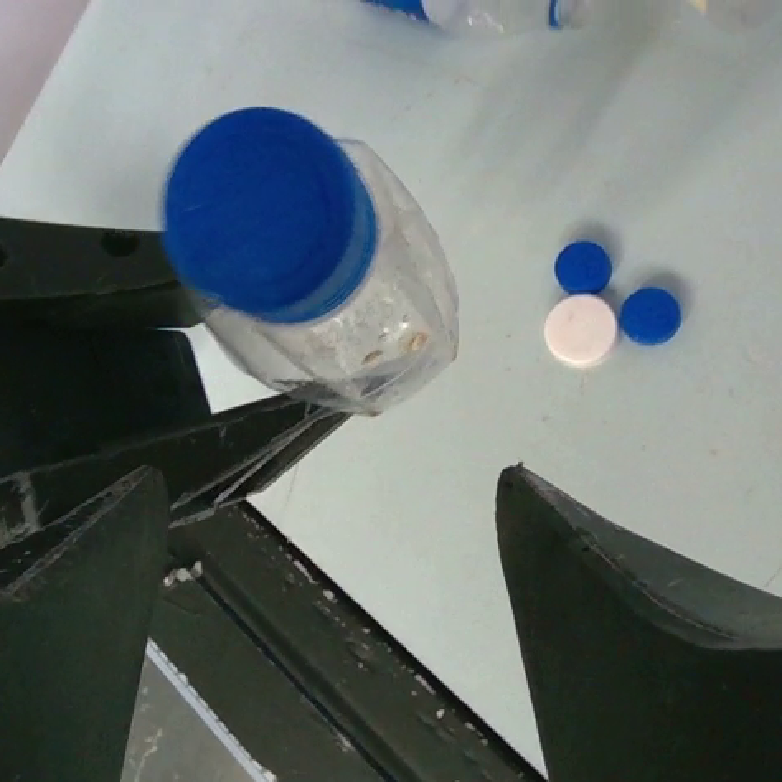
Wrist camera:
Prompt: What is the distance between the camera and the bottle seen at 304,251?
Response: 9.7 centimeters

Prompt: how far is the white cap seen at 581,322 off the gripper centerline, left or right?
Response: 13.8 centimeters right

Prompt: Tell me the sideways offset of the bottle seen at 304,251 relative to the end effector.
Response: 0.3 centimeters left

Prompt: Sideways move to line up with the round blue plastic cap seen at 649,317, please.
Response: 16.9 centimeters right

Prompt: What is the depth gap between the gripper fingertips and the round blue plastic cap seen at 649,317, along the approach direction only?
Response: 19.0 centimeters

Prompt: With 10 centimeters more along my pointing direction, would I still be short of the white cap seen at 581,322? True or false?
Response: true

